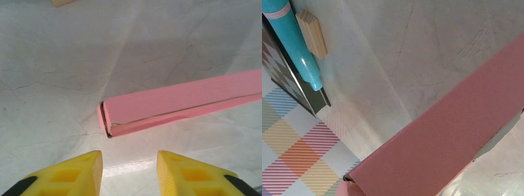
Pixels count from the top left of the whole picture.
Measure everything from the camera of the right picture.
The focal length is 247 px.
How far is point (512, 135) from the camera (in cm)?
20.4
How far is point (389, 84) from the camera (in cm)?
29.3
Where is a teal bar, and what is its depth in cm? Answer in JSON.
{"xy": [284, 22], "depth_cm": 31.9}
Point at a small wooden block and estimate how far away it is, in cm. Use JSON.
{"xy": [313, 34], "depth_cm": 31.6}
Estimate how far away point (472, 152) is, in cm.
10.4
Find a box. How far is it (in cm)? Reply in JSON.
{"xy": [462, 122], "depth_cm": 10.7}
